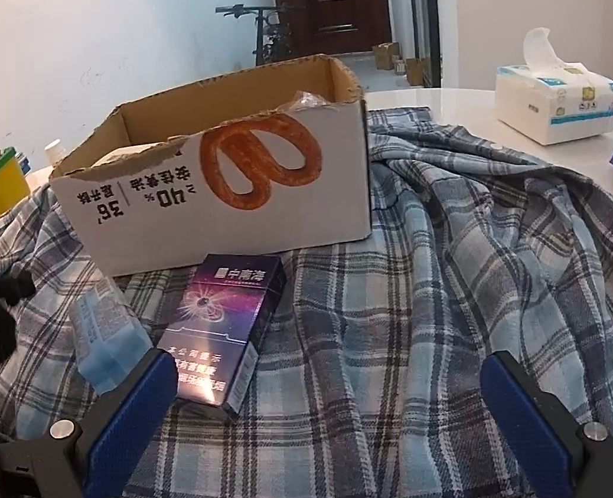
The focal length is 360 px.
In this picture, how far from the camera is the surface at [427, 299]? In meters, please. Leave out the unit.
0.167
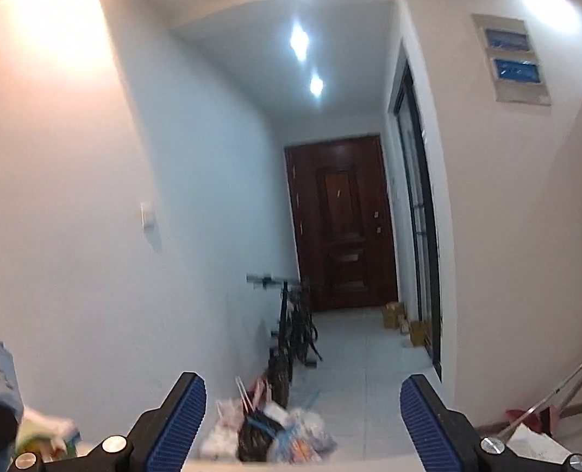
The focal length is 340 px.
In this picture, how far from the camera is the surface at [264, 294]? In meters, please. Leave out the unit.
2.764
